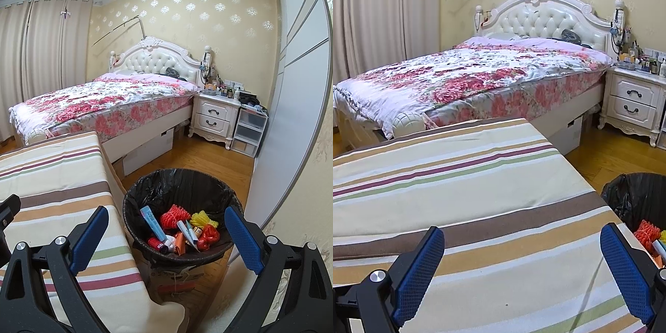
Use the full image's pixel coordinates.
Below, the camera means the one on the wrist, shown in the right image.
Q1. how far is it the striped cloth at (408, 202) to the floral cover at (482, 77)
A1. Around 0.68 m.

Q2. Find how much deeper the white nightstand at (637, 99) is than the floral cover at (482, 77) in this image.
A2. Roughly 0.62 m.

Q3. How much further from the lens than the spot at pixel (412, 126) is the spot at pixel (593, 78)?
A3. 0.85 m.

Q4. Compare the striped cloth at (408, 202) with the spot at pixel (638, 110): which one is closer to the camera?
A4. The striped cloth at (408, 202) is in front.

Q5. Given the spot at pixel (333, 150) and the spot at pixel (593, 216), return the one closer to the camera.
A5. I'd say the spot at pixel (593, 216).

